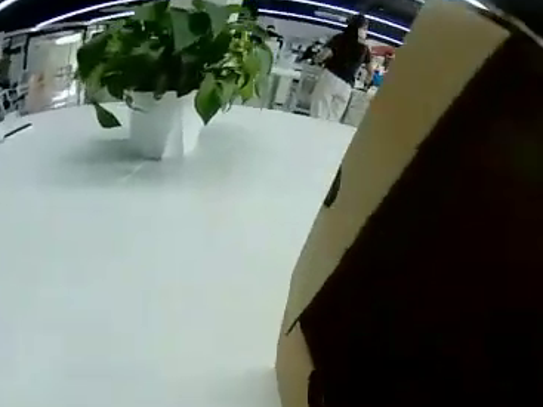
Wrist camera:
1. Distance of point (x=221, y=298) from the lens? (Unit: millimeters) Roughly is fine.
277
2. How far does the camera sit from point (x=240, y=249)? (Unit: millimeters) Roughly is fine.
346
3. how about point (x=329, y=148), is it farther than 430 millimeters from the camera
Yes.
4. Does point (x=225, y=244) lie farther from the camera than point (x=277, y=213)?
No.
